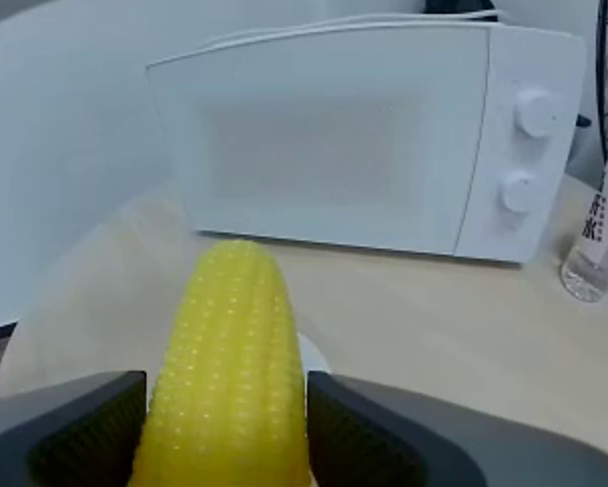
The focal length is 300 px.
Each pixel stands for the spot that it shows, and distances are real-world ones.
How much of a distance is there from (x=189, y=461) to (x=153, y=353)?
10.30 inches

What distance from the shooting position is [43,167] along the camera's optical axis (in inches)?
33.19

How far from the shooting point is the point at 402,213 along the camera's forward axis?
0.340m

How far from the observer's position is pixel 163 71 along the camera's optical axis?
29.1cm

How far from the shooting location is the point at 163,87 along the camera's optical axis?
0.304 meters

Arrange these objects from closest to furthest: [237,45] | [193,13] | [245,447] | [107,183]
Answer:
[245,447] < [237,45] < [193,13] < [107,183]

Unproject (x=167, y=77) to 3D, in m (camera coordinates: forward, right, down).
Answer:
(0.295, -0.150, -0.194)

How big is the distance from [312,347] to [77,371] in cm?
25.1

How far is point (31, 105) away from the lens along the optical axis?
2.357 ft

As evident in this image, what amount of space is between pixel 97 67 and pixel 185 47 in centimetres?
32.3

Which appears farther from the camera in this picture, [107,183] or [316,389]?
[107,183]

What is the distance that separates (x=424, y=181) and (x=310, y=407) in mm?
280

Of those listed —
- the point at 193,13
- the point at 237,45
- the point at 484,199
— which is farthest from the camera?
the point at 193,13

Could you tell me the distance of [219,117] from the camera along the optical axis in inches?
12.41

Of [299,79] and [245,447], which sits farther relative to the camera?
[299,79]

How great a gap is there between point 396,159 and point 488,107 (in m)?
0.100

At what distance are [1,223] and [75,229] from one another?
1.079ft

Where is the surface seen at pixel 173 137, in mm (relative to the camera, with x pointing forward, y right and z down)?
(346, -162, -137)

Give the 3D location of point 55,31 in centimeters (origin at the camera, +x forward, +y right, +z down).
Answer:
(64.3, -78.1, -71.5)

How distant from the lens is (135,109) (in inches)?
36.09

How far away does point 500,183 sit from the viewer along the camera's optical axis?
292 mm

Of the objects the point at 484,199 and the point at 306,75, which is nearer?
the point at 306,75

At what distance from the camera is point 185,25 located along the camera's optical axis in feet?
2.783
